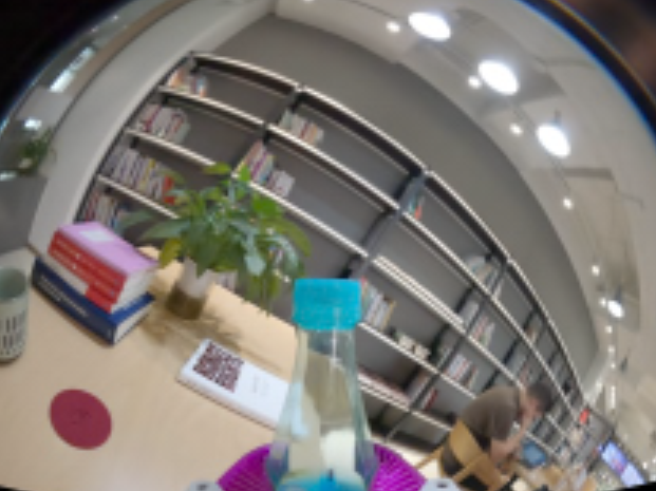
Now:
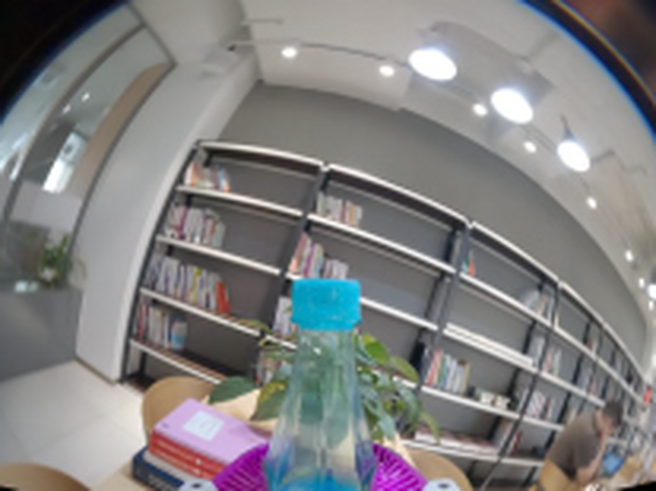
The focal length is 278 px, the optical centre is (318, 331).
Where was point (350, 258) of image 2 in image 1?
[298, 173]
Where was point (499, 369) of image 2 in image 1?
[426, 319]
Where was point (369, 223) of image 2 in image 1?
[326, 146]
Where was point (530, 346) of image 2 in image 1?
[464, 308]
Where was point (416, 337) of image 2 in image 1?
[346, 263]
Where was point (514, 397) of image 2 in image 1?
[437, 352]
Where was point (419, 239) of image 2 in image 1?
[374, 173]
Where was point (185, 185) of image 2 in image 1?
[166, 86]
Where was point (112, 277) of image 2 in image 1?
[76, 164]
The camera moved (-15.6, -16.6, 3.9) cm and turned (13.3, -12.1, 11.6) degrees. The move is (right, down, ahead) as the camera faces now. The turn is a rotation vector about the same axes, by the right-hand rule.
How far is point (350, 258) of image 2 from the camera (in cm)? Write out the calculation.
Same point in image 1: (298, 173)
Lens distortion: too large to triangulate
Depth ≈ 200.1 cm
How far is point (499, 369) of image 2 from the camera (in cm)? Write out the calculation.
Same point in image 1: (426, 319)
Lens distortion: too large to triangulate
Depth ≈ 204.4 cm
